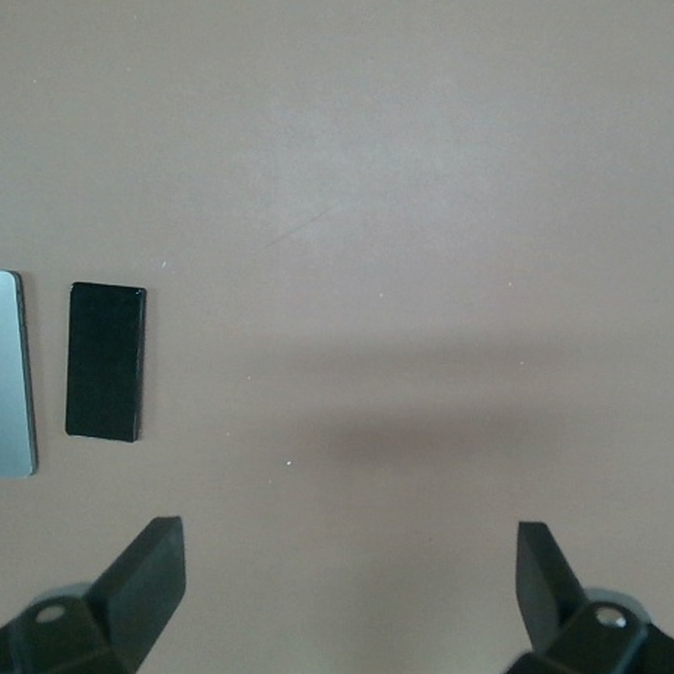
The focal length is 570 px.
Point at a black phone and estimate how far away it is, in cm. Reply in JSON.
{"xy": [105, 312], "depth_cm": 55.2}
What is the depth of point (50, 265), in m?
0.555
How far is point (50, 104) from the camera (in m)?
0.532
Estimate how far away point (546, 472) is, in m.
0.584
